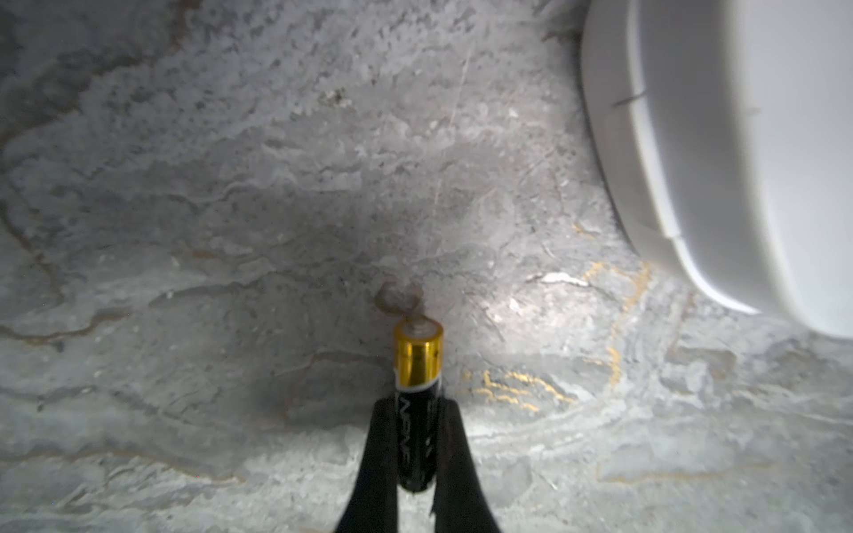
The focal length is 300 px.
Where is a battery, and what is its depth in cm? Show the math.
Location: (419, 334)
Edges: (396, 404), (437, 404)
Size in pixels = 437 - 396 = 41 px
Real size: about 1.2 cm
Depth = focal length * real size / size in pixels = 300 * 1.2 / 41 = 8.8 cm
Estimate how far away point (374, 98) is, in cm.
7.7
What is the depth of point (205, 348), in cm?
9.3
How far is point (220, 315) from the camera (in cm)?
9.0
